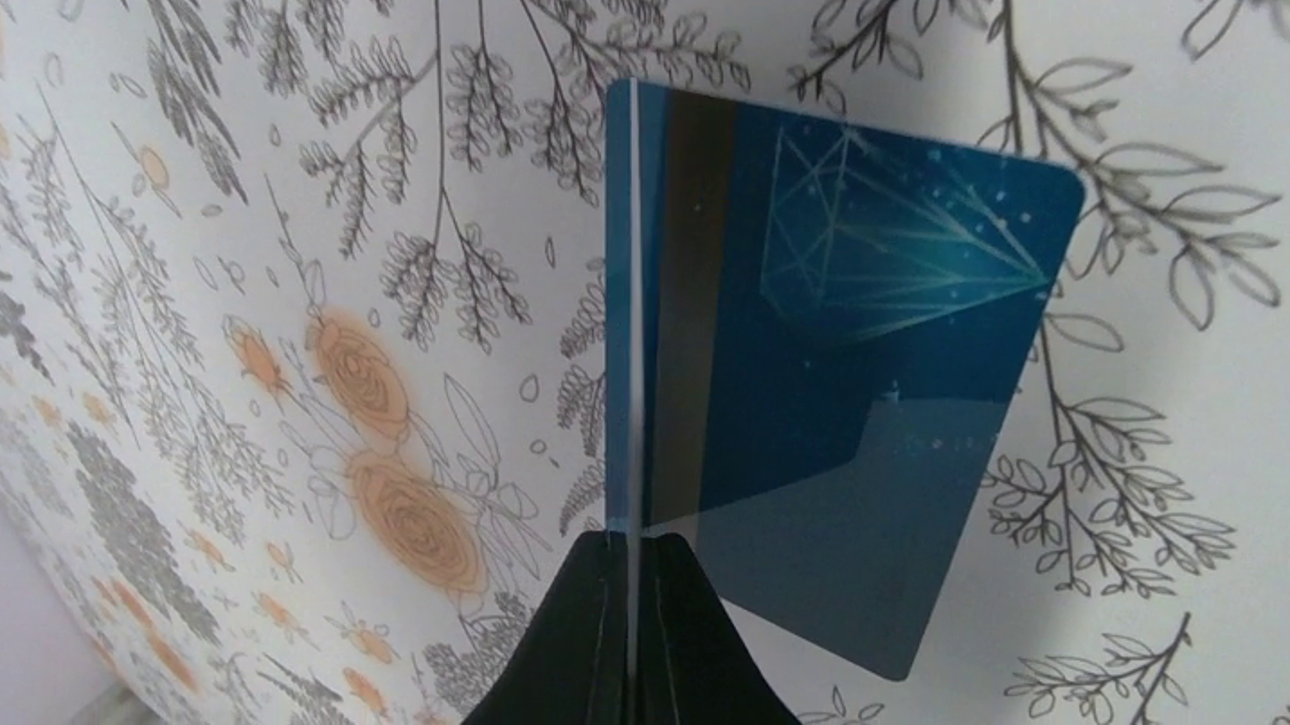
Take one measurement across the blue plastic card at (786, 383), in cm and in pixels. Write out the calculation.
Actual size ≈ 5.3 cm
Edges: (608, 348), (1000, 427)
Apparent size = √((1000 − 608)² + (427 − 348)²) = 400 px
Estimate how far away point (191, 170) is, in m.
0.16
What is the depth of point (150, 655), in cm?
43.2
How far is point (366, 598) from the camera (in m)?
0.22
